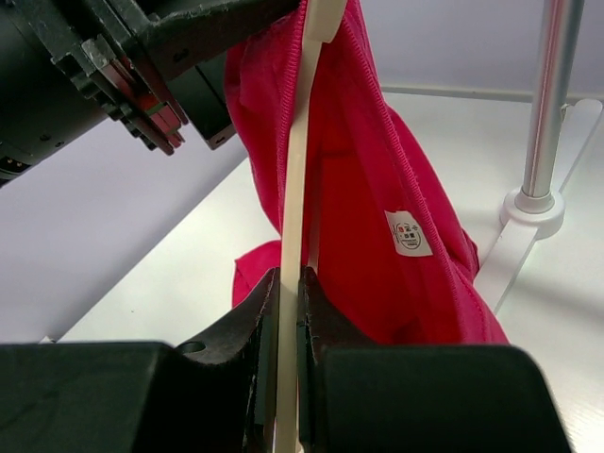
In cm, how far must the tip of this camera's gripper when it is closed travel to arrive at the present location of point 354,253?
6.7

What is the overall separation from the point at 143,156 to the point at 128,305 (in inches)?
9.54

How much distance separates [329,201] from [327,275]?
0.160 ft

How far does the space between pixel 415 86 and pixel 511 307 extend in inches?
18.56

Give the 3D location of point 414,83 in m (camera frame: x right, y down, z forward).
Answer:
(0.205, -0.270, 0.687)

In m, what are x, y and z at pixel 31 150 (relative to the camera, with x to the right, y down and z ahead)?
(-0.106, -0.031, 0.143)

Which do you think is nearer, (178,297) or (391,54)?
(178,297)

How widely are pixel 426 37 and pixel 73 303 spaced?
73.1cm

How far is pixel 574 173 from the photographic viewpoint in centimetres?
42.7

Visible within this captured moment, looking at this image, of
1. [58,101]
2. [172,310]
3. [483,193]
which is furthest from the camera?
[172,310]

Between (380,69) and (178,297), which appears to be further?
(380,69)

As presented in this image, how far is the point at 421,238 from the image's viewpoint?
0.176 m

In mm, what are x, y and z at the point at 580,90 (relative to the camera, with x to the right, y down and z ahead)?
(387, -194, 515)

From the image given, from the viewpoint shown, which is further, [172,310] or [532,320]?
[172,310]

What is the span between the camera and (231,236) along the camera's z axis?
589 millimetres

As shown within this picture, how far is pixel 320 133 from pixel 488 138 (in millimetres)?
439

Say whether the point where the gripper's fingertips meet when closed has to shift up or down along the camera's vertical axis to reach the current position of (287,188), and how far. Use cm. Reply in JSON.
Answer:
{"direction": "up", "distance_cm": 3.4}

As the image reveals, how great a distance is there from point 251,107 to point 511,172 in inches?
16.34

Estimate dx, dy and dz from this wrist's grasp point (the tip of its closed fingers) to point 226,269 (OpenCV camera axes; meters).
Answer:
(-0.107, 0.039, 0.394)

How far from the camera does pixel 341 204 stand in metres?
0.189

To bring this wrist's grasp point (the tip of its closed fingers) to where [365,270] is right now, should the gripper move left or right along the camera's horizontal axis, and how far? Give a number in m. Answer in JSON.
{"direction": "right", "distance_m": 0.041}

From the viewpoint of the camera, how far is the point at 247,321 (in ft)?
0.306

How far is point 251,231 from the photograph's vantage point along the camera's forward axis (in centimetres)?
57.7

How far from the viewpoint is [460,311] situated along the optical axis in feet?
0.620

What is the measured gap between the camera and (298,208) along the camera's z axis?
135 mm

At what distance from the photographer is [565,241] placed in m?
0.378

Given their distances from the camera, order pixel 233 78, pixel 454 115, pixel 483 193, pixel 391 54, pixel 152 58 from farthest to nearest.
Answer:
pixel 391 54 → pixel 454 115 → pixel 483 193 → pixel 233 78 → pixel 152 58
